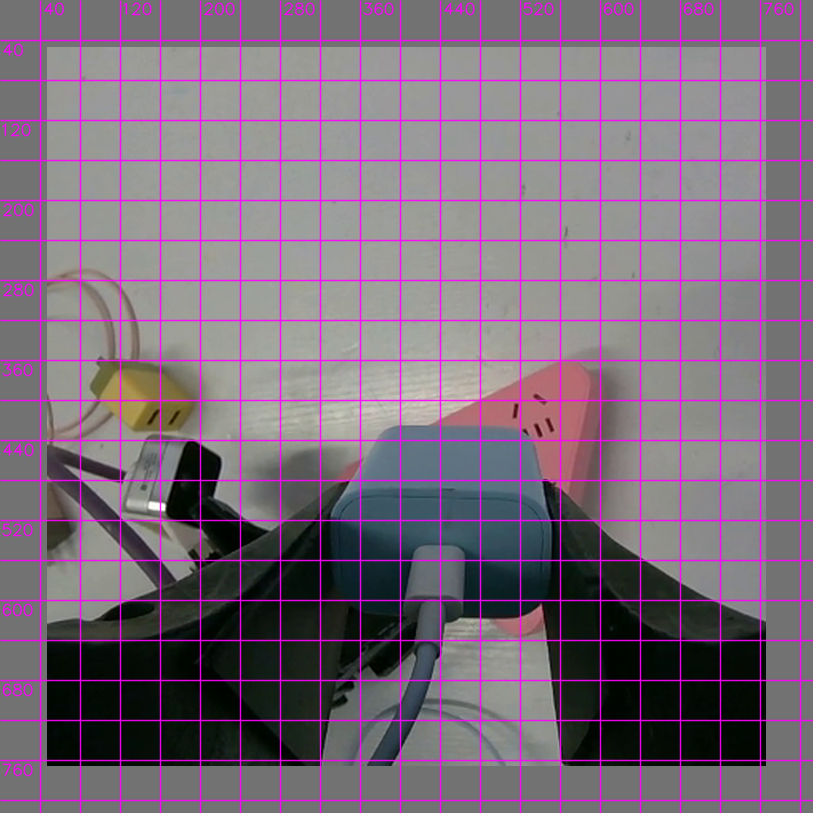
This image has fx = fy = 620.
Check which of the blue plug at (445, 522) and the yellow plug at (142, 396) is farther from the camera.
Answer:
The yellow plug.
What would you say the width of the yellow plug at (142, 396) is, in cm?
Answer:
Approx. 4 cm.
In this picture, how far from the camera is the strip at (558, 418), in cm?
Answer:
Approx. 30 cm.
